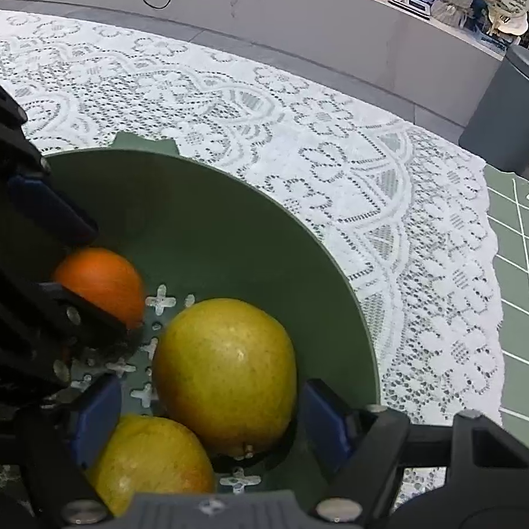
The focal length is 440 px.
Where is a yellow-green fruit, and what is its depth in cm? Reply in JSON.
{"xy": [223, 368], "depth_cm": 16.2}
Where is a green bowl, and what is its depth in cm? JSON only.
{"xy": [201, 234], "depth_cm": 20.7}
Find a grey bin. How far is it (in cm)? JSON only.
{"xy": [526, 98], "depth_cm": 90.9}
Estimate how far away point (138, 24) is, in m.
1.37
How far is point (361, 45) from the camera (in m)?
1.23
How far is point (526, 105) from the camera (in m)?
0.92
